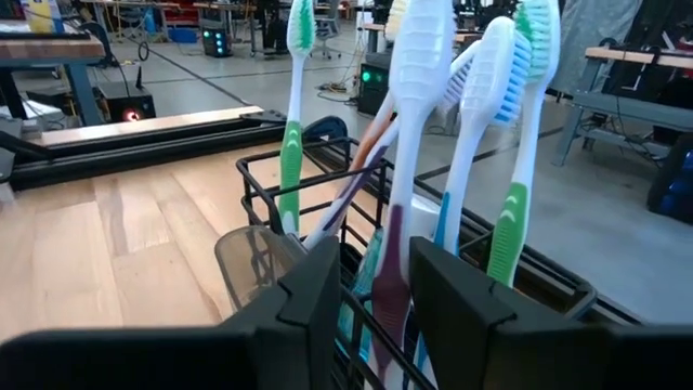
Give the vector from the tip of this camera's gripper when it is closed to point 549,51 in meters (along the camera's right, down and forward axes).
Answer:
(0.057, -0.065, 0.006)

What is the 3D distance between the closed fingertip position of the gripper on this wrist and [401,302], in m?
0.018

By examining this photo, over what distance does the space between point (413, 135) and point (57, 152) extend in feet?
1.470

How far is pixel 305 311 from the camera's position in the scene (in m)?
0.062

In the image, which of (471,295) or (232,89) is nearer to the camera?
(471,295)

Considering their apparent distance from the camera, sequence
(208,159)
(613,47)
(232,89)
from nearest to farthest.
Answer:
(208,159), (613,47), (232,89)

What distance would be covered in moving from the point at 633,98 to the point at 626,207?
72.3 centimetres

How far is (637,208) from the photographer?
2127 mm

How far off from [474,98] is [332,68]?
5304 millimetres

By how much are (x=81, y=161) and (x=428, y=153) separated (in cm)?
253.8

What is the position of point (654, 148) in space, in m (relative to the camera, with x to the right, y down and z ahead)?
(2.098, -0.292, 2.352)

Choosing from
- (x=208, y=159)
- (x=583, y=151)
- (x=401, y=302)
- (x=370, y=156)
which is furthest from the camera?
(x=583, y=151)

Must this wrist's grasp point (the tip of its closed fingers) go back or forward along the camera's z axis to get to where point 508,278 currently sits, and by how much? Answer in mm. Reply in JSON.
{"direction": "forward", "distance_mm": 21}

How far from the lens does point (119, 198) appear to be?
343 millimetres

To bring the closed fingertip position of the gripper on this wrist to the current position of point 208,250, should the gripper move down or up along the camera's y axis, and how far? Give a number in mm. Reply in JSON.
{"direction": "down", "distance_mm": 28}

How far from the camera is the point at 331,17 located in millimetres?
5743

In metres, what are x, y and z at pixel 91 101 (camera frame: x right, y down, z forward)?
(-1.024, -0.367, 1.405)

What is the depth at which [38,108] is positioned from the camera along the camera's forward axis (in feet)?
8.150

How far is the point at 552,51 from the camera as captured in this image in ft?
0.380

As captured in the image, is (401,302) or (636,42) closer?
(401,302)

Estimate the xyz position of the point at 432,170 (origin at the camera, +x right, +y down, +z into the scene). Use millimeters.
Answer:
(608, -149, 2432)

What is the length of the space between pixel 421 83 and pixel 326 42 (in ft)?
20.684

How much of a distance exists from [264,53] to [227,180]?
5897mm

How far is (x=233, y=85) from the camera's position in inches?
163.47

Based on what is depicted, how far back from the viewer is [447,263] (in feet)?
0.276

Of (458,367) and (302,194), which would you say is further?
(302,194)

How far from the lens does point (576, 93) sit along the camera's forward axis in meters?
2.467
